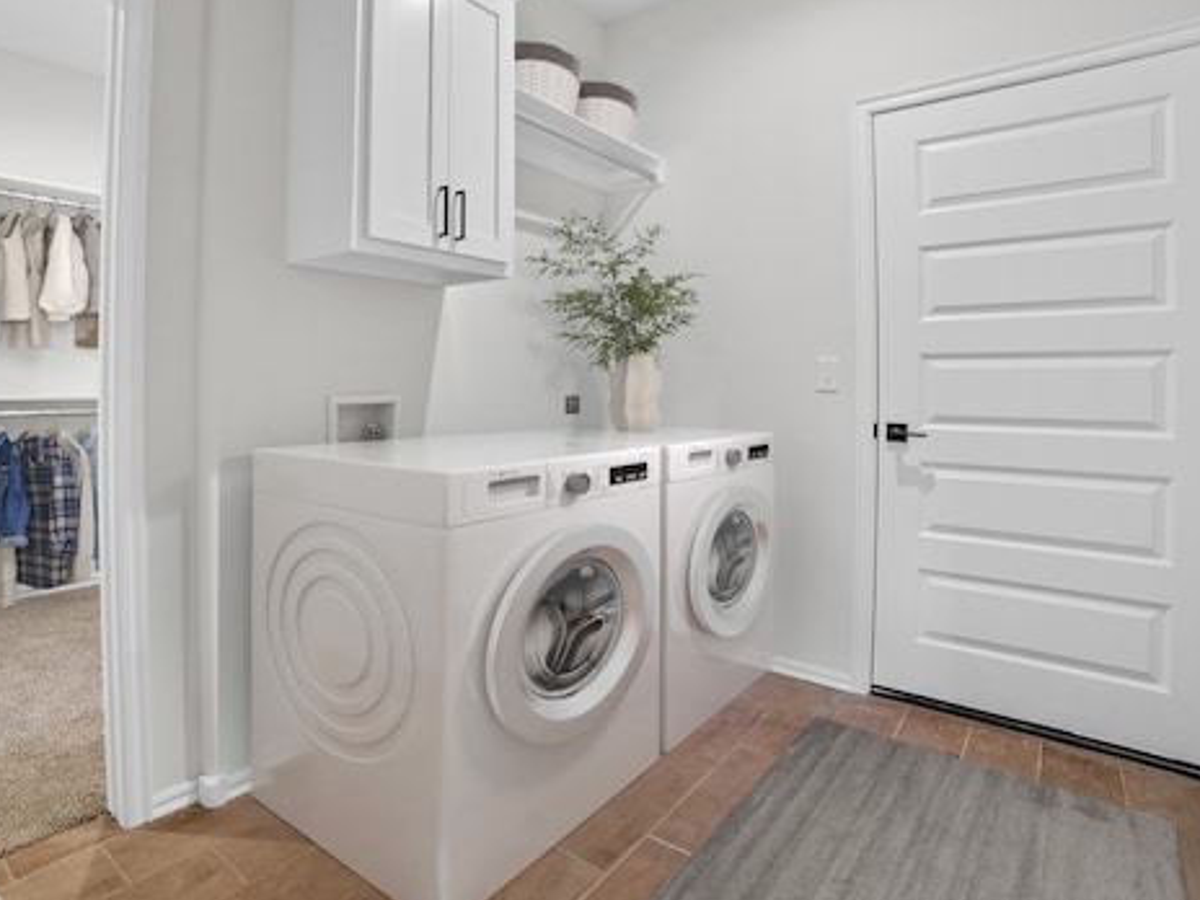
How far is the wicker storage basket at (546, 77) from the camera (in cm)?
251.8
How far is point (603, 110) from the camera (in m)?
2.780
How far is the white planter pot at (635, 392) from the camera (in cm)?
264.5
